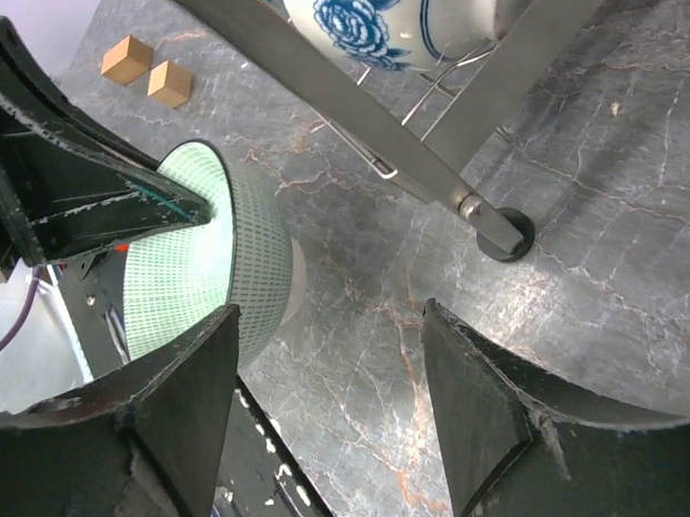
Query: Determine the distance from pixel (223, 264) to the flowered bowl seen at (367, 22). Answer in cm. Just the number.
Result: 14.5
Query: Tell me if the flowered bowl seen at (367, 22) is beyond 9cm from the camera. Reply YES or NO.
Result: YES
Query: which is deeper pixel (196, 97) or pixel (121, 218)
Result: pixel (196, 97)
Query: Q: distance between pixel (662, 326) and pixel (121, 218)? Answer in cm. Just the number.
Result: 23.4
Query: Work out how far pixel (223, 264) is from the camera's viewpoint. Answer in cm. Just the number.
Result: 25.0
Query: Next, the distance between pixel (46, 97) and pixel (578, 256). Answer in cm. Just the number.
Result: 23.5
Query: Camera distance of pixel (559, 103)? Answer in cm. Just the number.
Result: 21.4
Query: I need the actual distance from pixel (559, 103) to pixel (196, 97), not the on-screen one. Answer in cm. Just the number.
Result: 29.6
